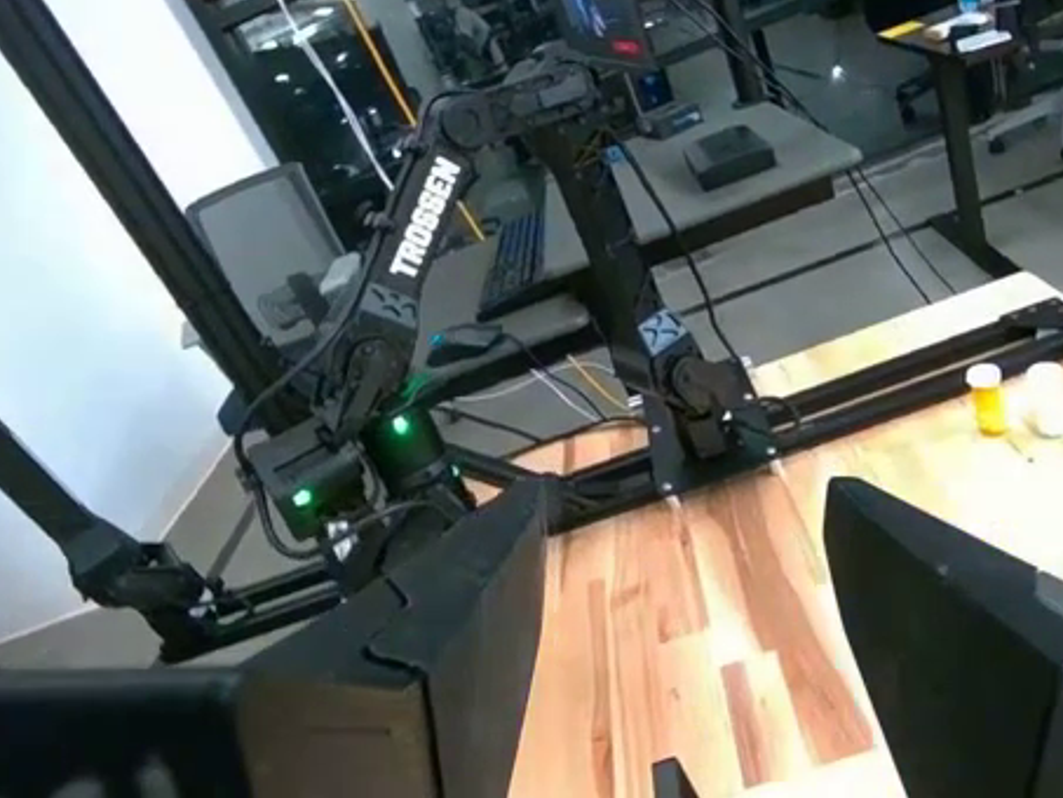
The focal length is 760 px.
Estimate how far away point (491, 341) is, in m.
1.080
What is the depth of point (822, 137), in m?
1.114
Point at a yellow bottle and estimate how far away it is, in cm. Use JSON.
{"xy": [982, 376], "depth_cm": 65.7}
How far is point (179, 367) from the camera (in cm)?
305.3
